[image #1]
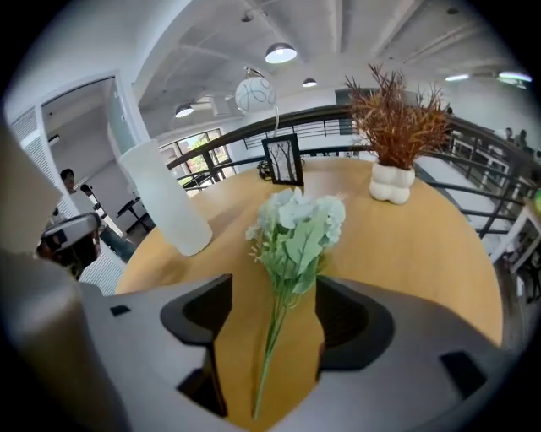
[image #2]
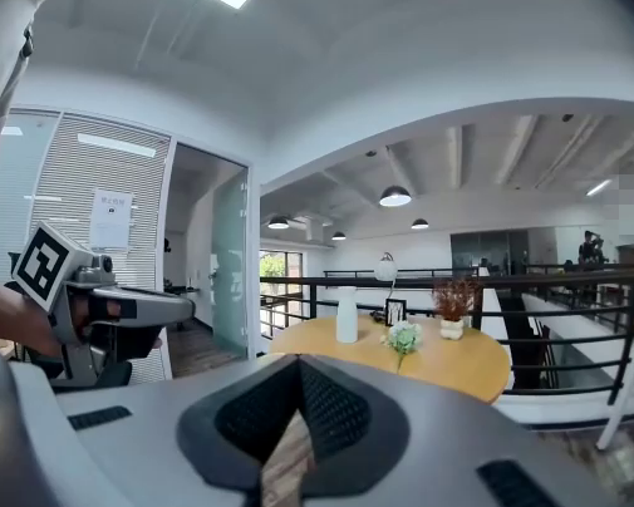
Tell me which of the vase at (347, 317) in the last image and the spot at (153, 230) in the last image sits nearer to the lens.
The vase at (347, 317) in the last image.
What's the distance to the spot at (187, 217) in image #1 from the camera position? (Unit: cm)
22 centimeters.
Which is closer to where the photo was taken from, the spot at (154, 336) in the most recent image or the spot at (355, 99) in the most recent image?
The spot at (154, 336) in the most recent image.
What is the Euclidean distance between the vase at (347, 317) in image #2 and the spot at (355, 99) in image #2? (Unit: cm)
189 centimeters.
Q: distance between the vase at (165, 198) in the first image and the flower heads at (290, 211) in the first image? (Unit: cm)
21 centimeters.
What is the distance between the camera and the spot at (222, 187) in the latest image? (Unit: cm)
244 centimeters.
